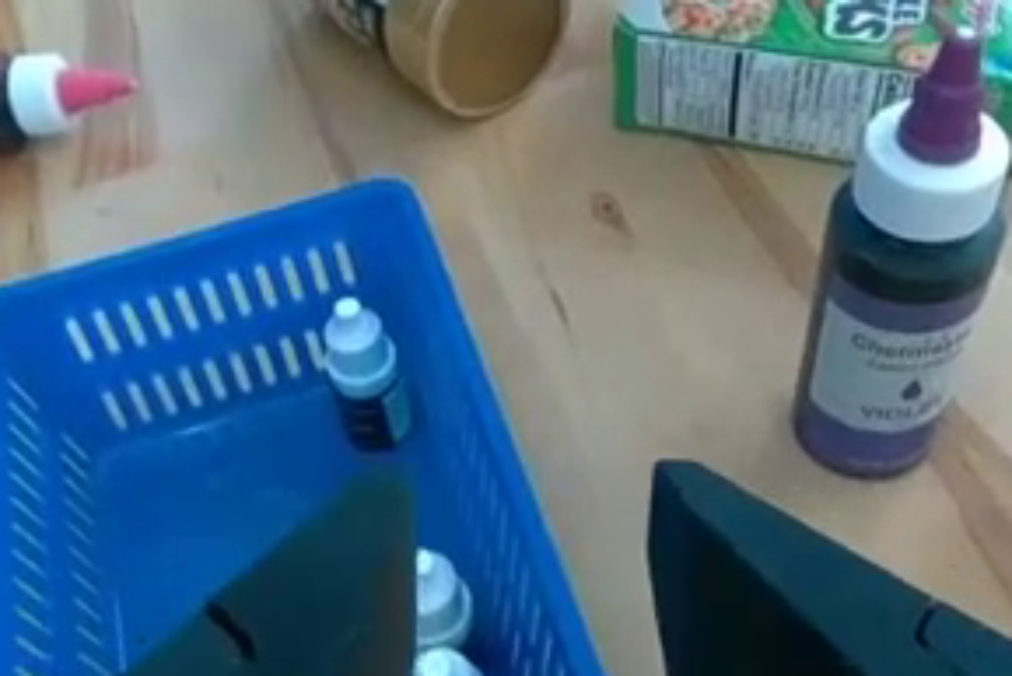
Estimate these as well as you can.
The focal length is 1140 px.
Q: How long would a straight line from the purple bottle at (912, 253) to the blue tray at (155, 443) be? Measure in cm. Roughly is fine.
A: 20 cm
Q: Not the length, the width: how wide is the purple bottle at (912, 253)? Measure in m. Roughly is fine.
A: 0.03 m
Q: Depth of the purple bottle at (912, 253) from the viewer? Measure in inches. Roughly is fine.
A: 9 in
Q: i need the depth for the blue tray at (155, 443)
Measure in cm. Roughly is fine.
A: 31 cm
